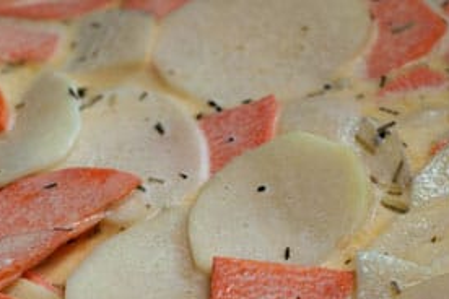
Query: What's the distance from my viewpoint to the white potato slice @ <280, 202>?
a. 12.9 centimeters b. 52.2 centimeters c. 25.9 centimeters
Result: b
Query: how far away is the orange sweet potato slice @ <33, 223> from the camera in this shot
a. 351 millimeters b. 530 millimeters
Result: b
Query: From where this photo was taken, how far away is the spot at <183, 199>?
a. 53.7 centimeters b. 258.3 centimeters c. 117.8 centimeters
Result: a
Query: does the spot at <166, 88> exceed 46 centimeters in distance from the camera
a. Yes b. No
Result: a
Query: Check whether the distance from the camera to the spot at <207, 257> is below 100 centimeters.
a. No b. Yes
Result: b
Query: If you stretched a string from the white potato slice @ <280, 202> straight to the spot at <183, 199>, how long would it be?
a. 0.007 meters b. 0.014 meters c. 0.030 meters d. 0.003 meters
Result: c
